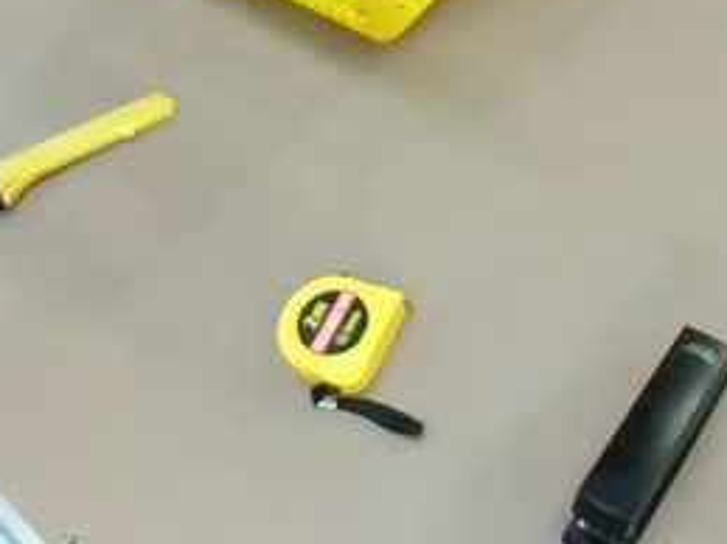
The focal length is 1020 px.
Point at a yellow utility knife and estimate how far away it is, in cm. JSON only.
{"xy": [12, 175], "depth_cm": 64.1}
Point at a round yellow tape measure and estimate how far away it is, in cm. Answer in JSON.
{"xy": [338, 323], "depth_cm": 53.0}
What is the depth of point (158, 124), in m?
0.655
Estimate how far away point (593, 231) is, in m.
0.551
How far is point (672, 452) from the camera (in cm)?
44.1
